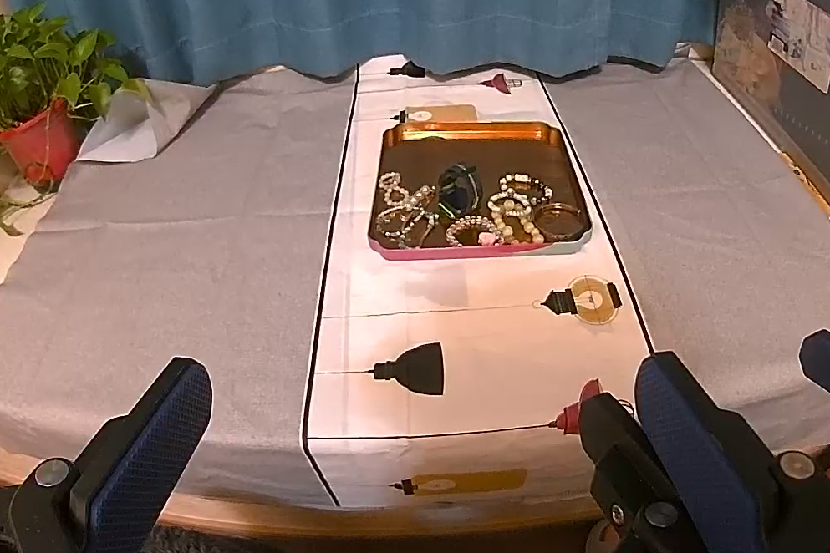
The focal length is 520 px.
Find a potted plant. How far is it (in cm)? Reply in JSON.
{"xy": [23, 87], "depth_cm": 60.4}
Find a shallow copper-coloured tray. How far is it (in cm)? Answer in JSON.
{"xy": [418, 151], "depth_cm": 72.4}
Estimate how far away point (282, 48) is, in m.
0.889
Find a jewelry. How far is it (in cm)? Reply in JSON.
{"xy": [478, 222], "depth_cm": 59.1}
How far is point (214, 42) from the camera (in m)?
0.826
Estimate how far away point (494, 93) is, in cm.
83.7
